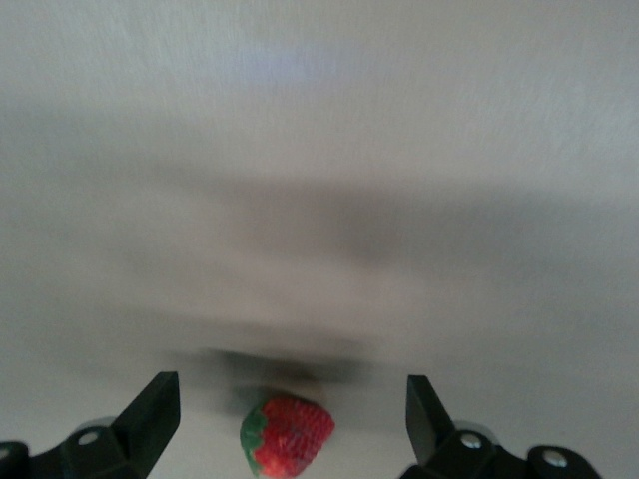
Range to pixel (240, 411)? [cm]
That's 17.7 cm.
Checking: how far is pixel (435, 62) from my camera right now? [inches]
Around 5.3 in.
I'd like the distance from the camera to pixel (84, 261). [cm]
The camera is 15.8 cm from pixel (84, 261).
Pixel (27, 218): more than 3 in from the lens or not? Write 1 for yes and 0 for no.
1
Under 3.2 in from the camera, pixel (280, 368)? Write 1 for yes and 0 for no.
0
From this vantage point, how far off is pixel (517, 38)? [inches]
Roughly 5.2 in from the viewpoint.
